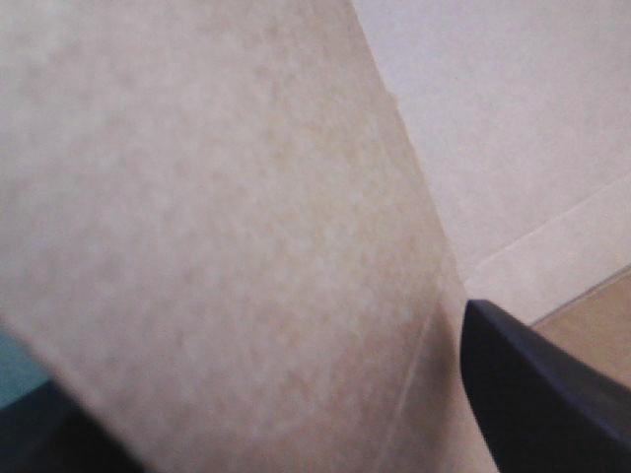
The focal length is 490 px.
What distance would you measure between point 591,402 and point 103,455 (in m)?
0.079

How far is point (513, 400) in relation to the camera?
94mm

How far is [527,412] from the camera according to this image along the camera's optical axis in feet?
0.292

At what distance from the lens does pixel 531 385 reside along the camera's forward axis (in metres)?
0.087

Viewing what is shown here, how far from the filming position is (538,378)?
8.5 cm

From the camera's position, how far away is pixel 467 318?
115 mm

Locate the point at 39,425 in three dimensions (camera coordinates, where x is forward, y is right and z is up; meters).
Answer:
(0.070, -0.039, -0.030)

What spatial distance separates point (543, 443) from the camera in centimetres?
8.3

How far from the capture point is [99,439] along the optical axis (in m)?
0.083

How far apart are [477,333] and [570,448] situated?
1.40 inches

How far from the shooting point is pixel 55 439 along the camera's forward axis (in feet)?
0.227

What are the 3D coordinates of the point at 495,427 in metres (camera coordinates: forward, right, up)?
(0.102, 0.038, -0.045)

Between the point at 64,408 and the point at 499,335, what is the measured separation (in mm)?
79

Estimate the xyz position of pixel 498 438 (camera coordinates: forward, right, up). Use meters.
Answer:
(0.101, 0.038, -0.047)

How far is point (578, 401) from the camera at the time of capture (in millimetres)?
75
